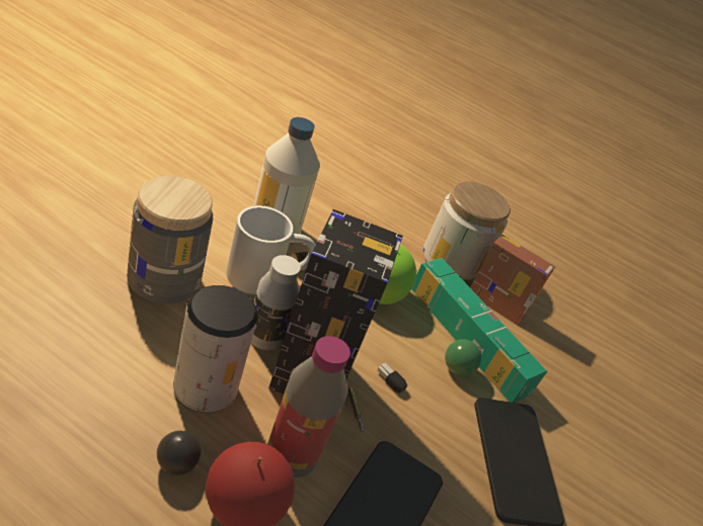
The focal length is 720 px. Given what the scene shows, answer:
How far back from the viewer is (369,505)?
26.62 inches

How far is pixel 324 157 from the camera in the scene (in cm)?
112.3

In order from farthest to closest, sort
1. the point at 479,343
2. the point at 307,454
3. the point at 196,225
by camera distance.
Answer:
the point at 479,343 → the point at 196,225 → the point at 307,454

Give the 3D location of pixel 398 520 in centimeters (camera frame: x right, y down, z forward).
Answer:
(4.4, 24.3, 67.3)

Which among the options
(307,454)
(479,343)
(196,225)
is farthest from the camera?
(479,343)

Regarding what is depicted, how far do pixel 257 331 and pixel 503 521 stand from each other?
0.320 m

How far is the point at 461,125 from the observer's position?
1329 millimetres

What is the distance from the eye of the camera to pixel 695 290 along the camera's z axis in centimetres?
112.9

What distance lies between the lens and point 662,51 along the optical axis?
6.520 ft

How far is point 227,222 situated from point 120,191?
0.472ft

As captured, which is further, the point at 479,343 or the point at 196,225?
the point at 479,343

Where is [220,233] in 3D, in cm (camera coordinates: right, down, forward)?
(-16.9, -3.9, 92.1)

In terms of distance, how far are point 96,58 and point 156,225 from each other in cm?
56.0

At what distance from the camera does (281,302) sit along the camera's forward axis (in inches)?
29.43

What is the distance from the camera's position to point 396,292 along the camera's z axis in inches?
34.03

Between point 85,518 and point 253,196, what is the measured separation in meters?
0.512

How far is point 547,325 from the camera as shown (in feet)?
3.166

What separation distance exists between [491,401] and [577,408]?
0.120 metres

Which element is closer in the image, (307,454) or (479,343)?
(307,454)

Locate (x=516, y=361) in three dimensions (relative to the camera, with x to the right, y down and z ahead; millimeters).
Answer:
(189, 113, 825)

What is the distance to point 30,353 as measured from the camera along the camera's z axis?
27.82 inches

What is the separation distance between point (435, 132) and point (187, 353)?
0.760m
